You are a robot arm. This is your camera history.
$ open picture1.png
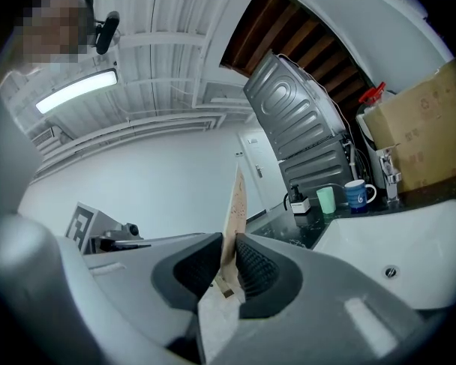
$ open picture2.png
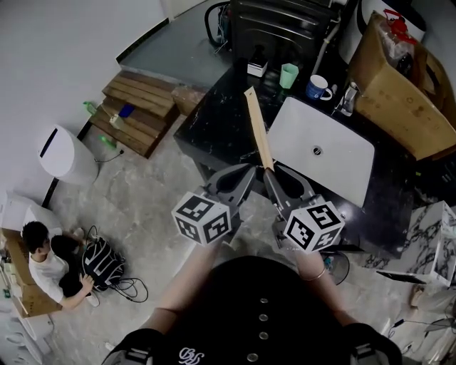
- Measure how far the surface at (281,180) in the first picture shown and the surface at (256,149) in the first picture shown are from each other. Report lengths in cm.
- 105 centimetres
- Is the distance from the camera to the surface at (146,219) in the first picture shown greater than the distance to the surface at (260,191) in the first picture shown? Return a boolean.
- false
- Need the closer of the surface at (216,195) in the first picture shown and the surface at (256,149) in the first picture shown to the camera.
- the surface at (216,195) in the first picture shown
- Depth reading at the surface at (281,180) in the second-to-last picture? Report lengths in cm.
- 278 centimetres
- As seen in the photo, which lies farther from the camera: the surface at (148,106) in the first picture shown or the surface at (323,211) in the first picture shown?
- the surface at (148,106) in the first picture shown
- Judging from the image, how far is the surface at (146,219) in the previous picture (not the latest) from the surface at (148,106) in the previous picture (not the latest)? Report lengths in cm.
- 192 centimetres
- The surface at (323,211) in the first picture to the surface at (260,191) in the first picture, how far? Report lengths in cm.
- 211 centimetres
